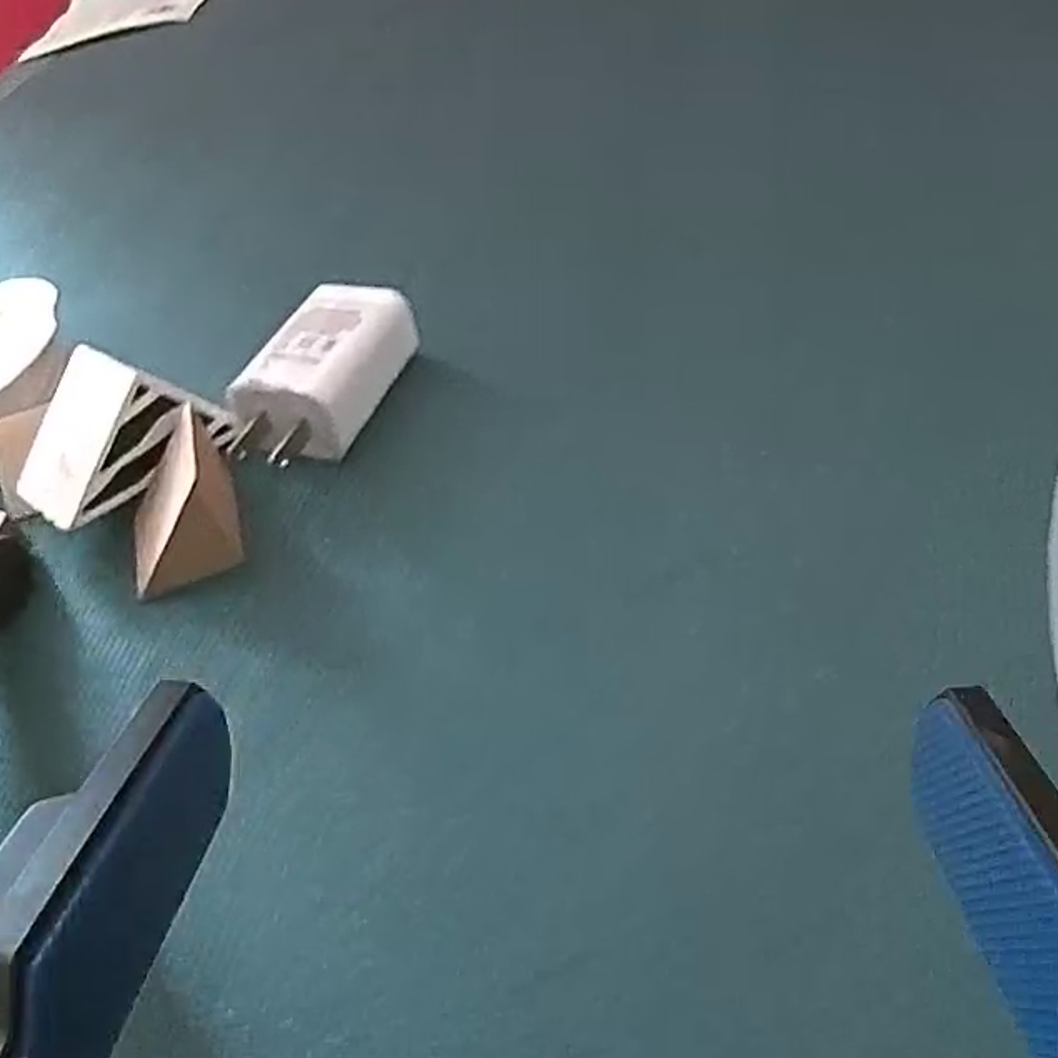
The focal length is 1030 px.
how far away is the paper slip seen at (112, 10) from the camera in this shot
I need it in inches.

Roughly 24 in.

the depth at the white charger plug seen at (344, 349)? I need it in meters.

About 0.24 m from the camera.

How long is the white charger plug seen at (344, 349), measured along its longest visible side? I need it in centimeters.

I'd guess 5 cm.

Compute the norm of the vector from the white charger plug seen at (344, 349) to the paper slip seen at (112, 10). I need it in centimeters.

Looks like 52 cm.

